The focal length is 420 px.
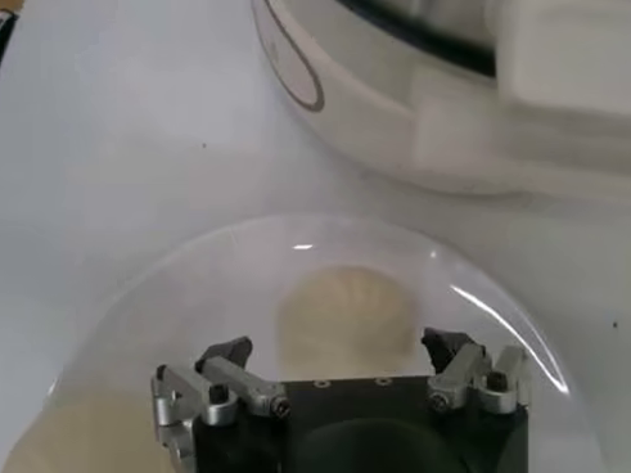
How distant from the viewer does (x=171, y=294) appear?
0.255 metres

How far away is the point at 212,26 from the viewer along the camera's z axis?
31.3 cm

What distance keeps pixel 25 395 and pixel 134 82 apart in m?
0.214

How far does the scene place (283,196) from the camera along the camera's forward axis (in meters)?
0.286

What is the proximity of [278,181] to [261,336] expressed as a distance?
4.04 inches

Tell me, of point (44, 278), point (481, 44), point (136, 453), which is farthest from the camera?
point (44, 278)

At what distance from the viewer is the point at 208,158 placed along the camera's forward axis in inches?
11.42

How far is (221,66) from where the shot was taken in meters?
0.306

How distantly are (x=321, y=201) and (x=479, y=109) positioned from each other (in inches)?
6.08

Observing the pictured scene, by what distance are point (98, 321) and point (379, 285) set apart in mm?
173

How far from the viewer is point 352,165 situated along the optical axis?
293 mm

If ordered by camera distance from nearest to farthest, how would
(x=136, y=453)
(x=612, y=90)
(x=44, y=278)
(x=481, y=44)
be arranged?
(x=612, y=90) → (x=481, y=44) → (x=136, y=453) → (x=44, y=278)

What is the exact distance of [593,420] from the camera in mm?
260

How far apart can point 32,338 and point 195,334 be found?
101 millimetres

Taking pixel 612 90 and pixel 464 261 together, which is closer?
pixel 612 90

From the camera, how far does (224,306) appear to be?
0.259 m

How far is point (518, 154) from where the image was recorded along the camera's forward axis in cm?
14.7

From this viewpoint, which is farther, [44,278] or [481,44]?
[44,278]

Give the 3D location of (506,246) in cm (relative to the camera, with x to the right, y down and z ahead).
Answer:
(12.9, 0.7, 28.4)

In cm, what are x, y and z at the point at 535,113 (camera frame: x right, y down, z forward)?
(4.9, -2.8, 9.5)

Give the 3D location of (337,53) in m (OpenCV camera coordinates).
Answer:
(0.010, -0.082, 0.190)

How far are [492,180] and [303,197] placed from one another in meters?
0.152

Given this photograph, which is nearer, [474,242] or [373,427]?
[373,427]
